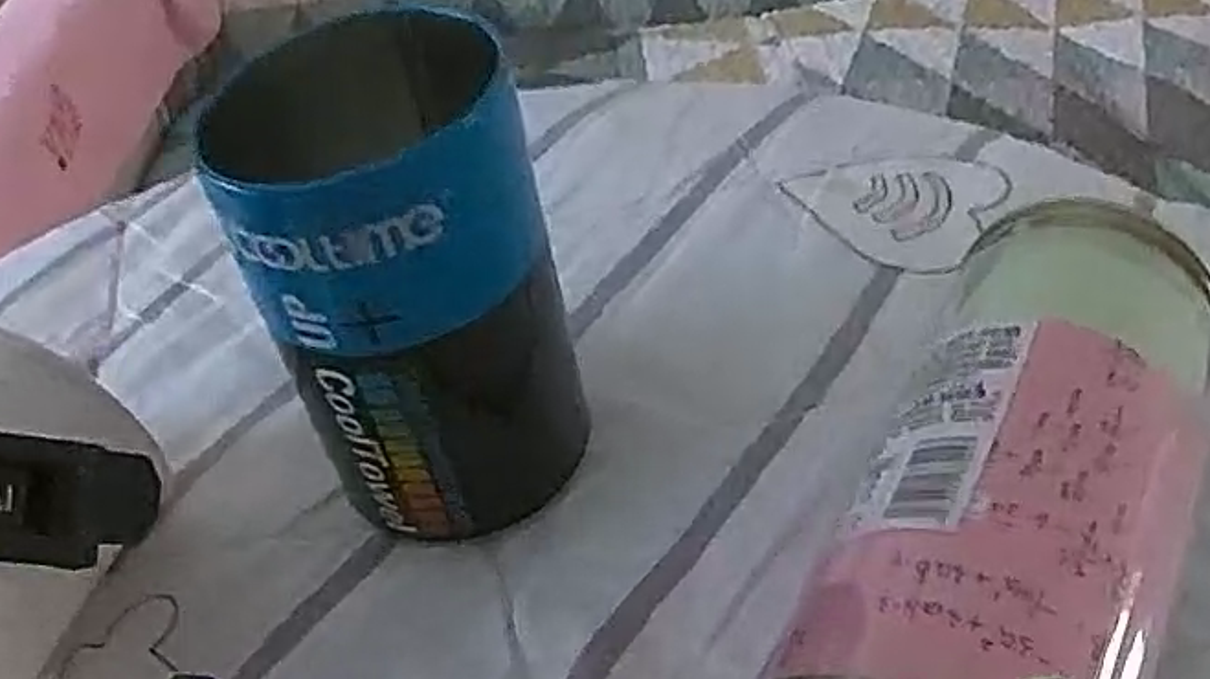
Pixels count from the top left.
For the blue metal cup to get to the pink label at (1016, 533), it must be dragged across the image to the right.
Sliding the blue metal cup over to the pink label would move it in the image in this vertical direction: down.
